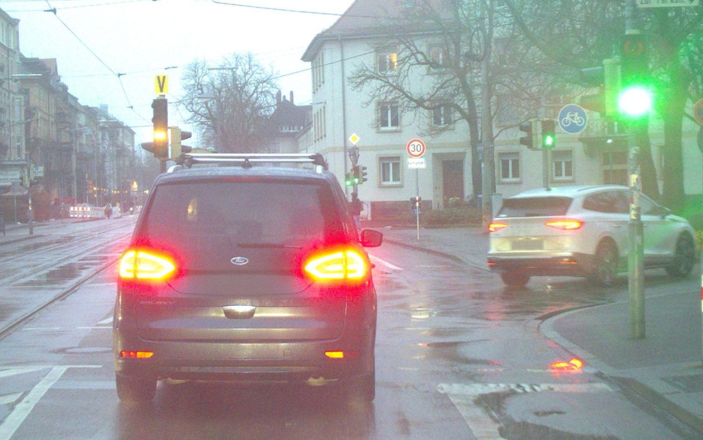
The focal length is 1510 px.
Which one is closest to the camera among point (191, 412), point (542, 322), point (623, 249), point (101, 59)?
point (191, 412)

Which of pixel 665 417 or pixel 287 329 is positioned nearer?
pixel 287 329

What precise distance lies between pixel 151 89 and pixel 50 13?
228 cm

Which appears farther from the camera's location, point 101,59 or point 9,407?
point 101,59

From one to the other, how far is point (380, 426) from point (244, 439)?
0.88 metres

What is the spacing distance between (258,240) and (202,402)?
108 centimetres

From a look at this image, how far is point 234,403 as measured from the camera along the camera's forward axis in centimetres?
960

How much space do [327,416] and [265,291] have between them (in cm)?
100

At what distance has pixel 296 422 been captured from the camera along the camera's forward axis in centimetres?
987

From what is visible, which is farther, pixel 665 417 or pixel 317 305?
pixel 665 417

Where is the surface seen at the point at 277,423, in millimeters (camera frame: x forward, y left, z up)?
(9662, 476, -1296)

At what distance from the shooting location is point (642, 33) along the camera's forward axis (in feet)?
126

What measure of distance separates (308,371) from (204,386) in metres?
0.68

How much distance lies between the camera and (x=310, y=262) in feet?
31.7

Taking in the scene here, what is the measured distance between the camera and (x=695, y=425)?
33.1 ft

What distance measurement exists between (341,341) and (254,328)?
56 cm

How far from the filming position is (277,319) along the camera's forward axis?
379 inches

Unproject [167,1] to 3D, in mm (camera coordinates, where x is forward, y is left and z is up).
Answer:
(32880, 4025, 4721)

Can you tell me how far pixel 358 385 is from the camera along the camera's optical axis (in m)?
9.75

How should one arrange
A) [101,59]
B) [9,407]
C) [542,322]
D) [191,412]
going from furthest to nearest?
1. [101,59]
2. [542,322]
3. [9,407]
4. [191,412]

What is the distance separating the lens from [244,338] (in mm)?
9618

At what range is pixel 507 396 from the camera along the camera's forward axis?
456 inches

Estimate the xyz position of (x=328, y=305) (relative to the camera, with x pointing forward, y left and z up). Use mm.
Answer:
(9661, 149, -546)
